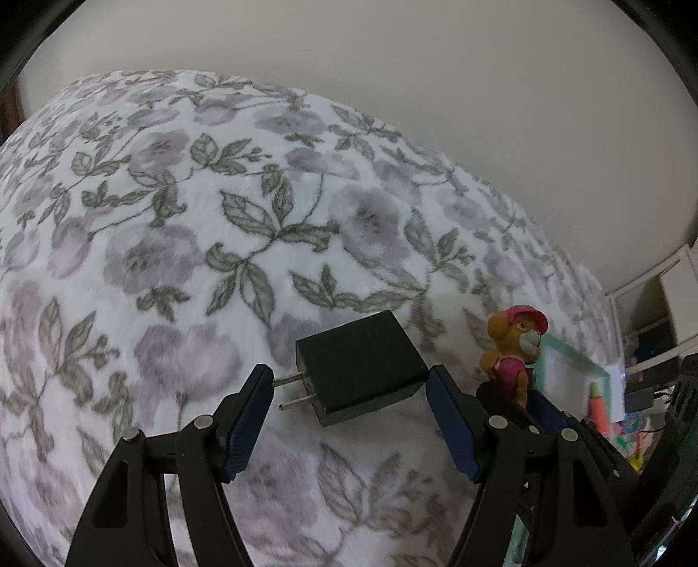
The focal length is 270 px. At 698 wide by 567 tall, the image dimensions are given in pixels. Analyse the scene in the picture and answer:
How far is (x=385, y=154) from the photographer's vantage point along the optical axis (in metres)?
0.259

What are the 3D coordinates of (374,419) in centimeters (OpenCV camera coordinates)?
(1.7, 7.3, 15.2)

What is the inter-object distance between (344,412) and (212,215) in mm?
156

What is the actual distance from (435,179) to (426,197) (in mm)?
42

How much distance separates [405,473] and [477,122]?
394mm

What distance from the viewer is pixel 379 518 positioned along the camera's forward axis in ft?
0.412

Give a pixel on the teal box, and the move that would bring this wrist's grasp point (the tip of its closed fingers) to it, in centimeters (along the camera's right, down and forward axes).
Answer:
(571,353), offset (25.2, 2.5, 8.9)

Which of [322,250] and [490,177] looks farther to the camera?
[490,177]

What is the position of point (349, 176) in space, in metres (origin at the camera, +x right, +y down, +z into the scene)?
(0.001, -0.112, 0.226)

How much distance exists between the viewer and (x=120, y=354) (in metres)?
0.113

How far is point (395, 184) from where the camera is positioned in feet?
0.795

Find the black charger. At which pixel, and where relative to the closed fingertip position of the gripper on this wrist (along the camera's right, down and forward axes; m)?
(360, 375), offset (0.005, -0.003, -0.021)

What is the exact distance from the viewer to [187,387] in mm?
123

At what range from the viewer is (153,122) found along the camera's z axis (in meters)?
0.181

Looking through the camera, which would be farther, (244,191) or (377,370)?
(244,191)

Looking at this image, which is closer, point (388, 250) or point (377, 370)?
point (377, 370)

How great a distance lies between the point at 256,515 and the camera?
0.349ft

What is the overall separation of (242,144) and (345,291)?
168 mm

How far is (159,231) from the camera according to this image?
0.149 m

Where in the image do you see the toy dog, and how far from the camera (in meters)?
[514,353], 0.143 meters
